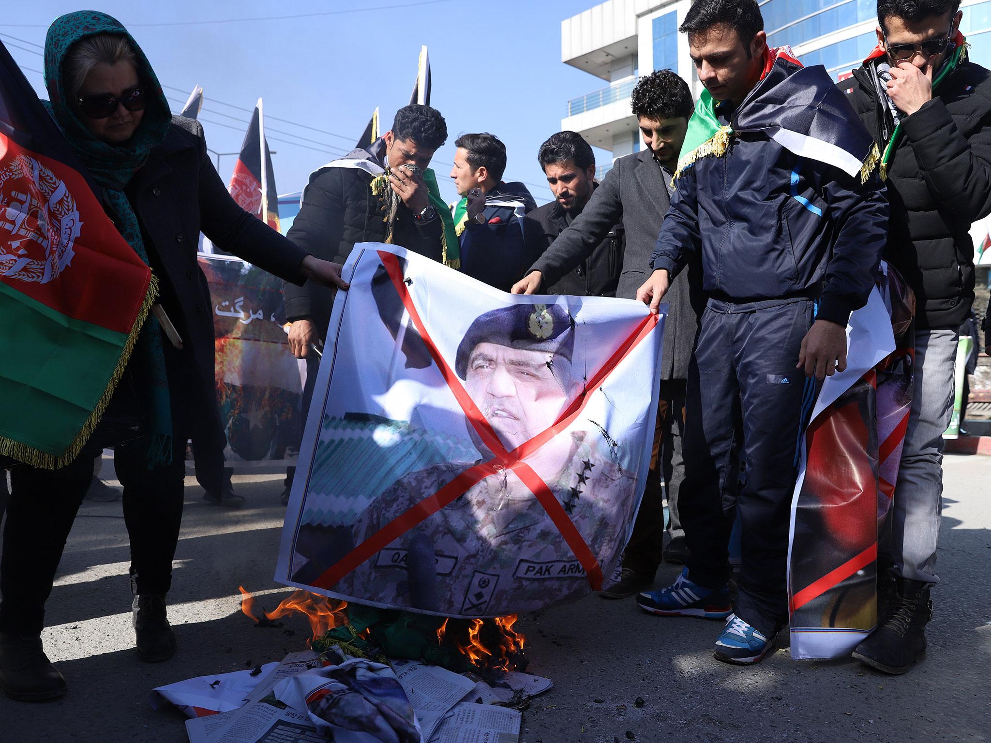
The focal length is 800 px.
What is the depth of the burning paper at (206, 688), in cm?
217.6
